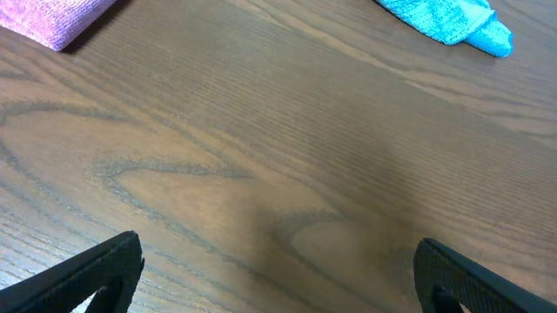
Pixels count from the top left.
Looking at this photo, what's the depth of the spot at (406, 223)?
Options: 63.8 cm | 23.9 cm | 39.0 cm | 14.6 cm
23.9 cm
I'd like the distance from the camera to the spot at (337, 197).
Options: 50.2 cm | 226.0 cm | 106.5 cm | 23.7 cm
23.7 cm
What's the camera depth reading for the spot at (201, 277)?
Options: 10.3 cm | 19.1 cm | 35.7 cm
19.1 cm
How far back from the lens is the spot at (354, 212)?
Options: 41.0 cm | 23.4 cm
23.4 cm
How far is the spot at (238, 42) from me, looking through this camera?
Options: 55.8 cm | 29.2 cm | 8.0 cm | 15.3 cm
29.2 cm
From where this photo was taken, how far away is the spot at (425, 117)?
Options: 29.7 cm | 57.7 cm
29.7 cm
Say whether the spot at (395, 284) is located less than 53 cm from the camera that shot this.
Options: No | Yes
Yes
